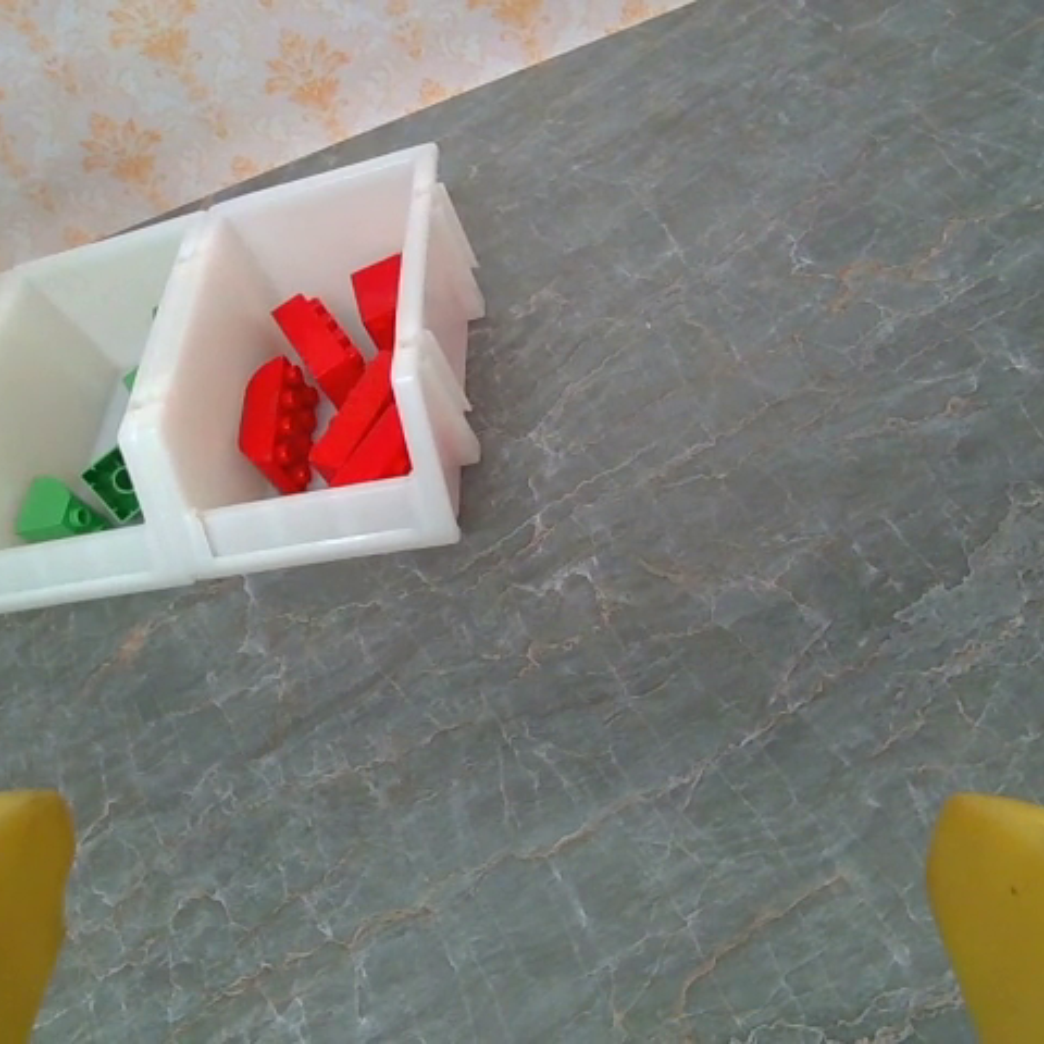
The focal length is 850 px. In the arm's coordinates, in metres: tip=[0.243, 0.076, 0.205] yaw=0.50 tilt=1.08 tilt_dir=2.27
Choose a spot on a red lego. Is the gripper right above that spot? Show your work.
Red lego: at (281, 403)
Where the gripper would land: (735, 985)
Error right in the picture: about -0.163 m
Error up in the picture: about 0.236 m
Picture right, in the arm's axes = (cos(yaw), sin(yaw)) = (cos(0.50), sin(0.50)) = (0.878, 0.479)
Picture up, in the arm's axes = (-sin(yaw), cos(yaw)) = (-0.479, 0.878)
Move = error right * picture right + error up * picture up = -0.163 * (0.878, 0.479) + 0.236 * (-0.479, 0.878) = (-0.256, 0.129) m
Target = tip + move = (0.243, 0.076) + (-0.256, 0.129) = (-0.013, 0.205) m
Distance to move = sqrt((-0.256)^2 + 0.129^2) = 0.287 m
Lined up (within 0.02 m)? 0.287 >= 0.02, so no
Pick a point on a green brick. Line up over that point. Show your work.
Green brick: at (53, 512)
Where the gripper would land: (735, 985)
Error right in the picture: about -0.279 m
Error up in the picture: about 0.201 m
Picture right, in the arm's axes = (cos(yaw), sin(yaw)) = (cos(0.50), sin(0.50)) = (0.878, 0.479)
Picture up, in the arm's axes = (-sin(yaw), cos(yaw)) = (-0.479, 0.878)
Move = error right * picture right + error up * picture up = -0.279 * (0.878, 0.479) + 0.201 * (-0.479, 0.878) = (-0.341, 0.043) m
Target = tip + move = (0.243, 0.076) + (-0.341, 0.043) = (-0.098, 0.119) m
Distance to move = sqrt((-0.341)^2 + 0.043^2) = 0.344 m
Lined up before moving (within 0.02 m)? 0.344 >= 0.02, so no
